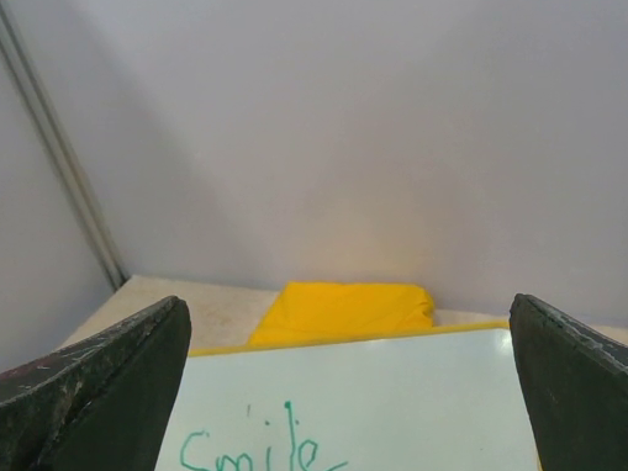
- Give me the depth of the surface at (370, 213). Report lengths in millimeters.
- Its depth is about 799 millimeters.
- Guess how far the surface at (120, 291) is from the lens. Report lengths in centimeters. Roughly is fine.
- Approximately 104 centimeters.
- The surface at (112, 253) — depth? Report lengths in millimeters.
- About 1067 millimeters.
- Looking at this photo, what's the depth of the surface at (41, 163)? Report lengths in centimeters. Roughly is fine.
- I'd estimate 94 centimeters.
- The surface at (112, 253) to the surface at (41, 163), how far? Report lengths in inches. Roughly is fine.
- Estimated: 8 inches.
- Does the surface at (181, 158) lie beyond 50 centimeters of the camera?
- Yes.
